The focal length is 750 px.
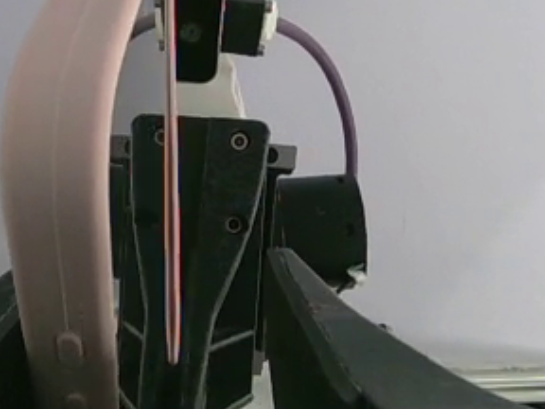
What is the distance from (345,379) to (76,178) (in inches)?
1.42

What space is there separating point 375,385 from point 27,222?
4.1 centimetres

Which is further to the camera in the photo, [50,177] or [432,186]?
[432,186]

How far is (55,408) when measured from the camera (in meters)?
0.093

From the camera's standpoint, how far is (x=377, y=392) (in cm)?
7.9

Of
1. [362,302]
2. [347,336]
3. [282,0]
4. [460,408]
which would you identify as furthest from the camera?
[362,302]

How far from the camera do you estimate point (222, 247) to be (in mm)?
242

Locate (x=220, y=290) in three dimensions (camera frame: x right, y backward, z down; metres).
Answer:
(-0.017, -0.235, 0.027)

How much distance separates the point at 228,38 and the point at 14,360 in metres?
0.227

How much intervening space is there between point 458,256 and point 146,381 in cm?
80.0

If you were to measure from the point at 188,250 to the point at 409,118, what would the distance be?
0.644m

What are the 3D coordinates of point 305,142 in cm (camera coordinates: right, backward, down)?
(3.5, -83.7, -6.9)

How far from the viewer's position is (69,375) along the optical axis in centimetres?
9.0

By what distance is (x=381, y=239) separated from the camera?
0.920 metres

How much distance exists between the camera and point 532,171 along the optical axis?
0.919 metres

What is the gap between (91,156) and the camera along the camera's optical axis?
7.6cm

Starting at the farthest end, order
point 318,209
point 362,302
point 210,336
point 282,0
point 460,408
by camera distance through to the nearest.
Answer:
point 362,302
point 282,0
point 318,209
point 210,336
point 460,408

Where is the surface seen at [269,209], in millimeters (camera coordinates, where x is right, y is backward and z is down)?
(-2, -282, 2)

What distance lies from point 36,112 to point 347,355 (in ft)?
0.150

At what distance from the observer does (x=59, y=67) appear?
7.7 centimetres

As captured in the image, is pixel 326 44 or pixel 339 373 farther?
pixel 326 44

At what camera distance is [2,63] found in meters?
0.715

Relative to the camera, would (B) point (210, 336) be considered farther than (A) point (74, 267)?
Yes
